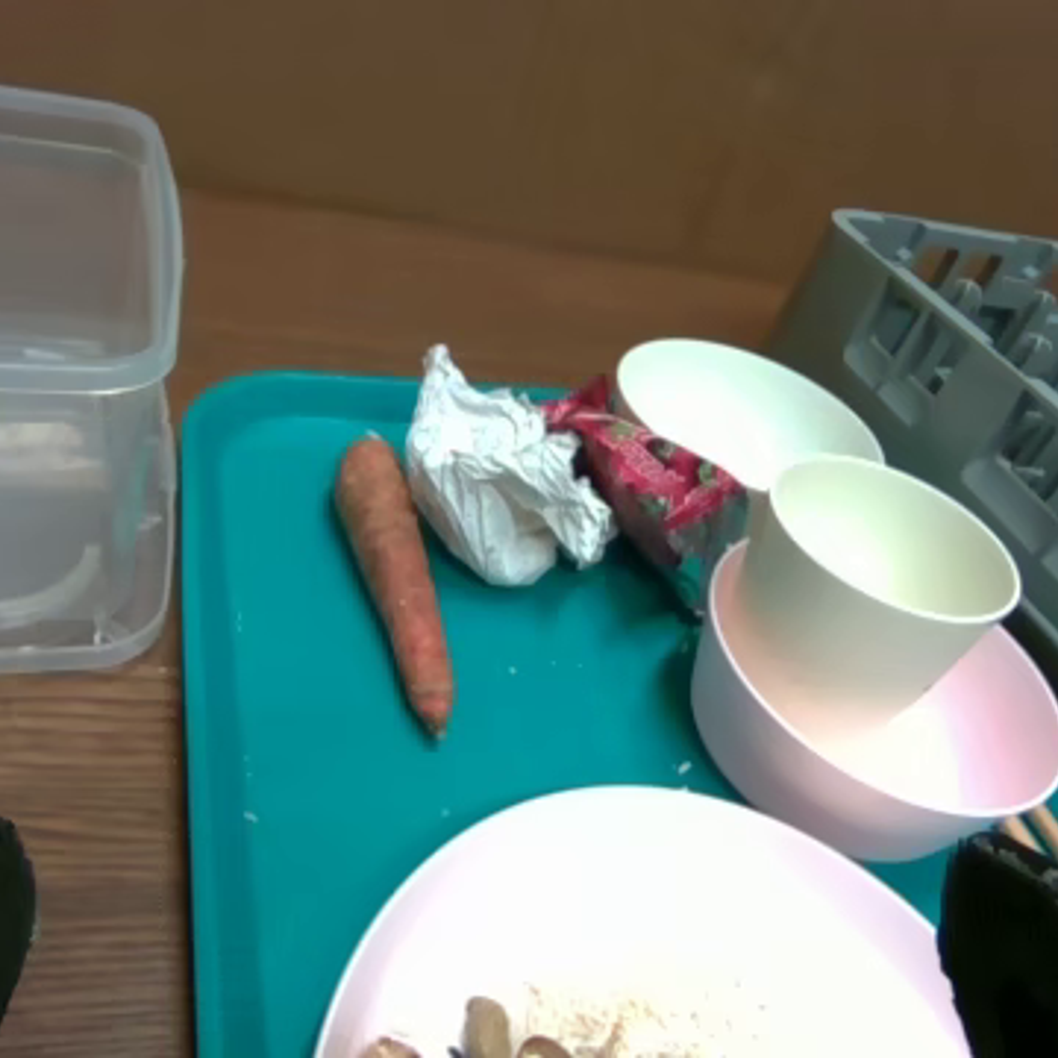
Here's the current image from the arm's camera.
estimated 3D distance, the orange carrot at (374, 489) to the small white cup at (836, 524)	15.7 cm
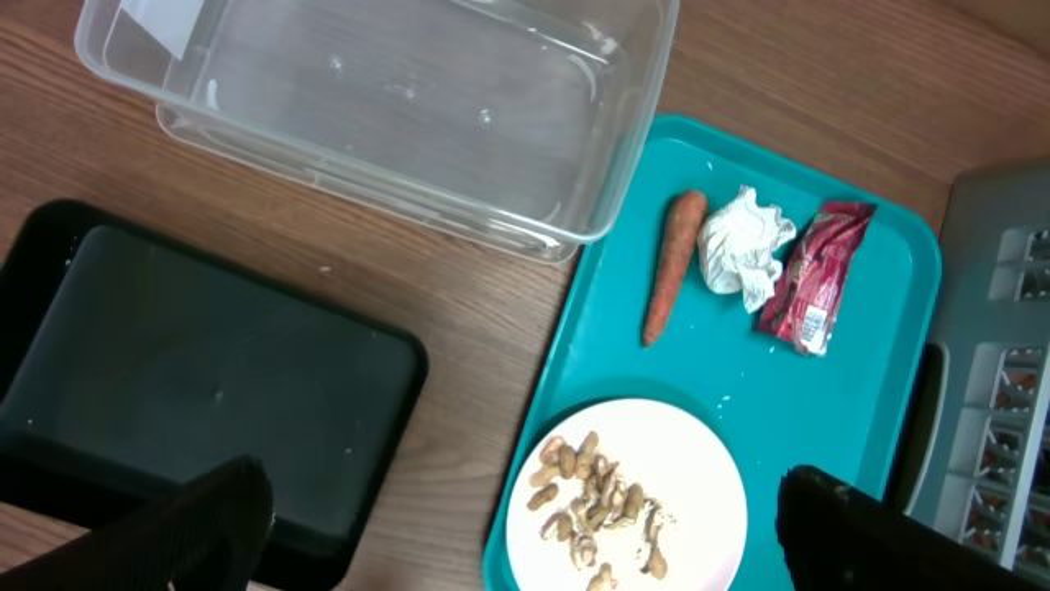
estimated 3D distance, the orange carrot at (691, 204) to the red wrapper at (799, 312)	12.5 cm
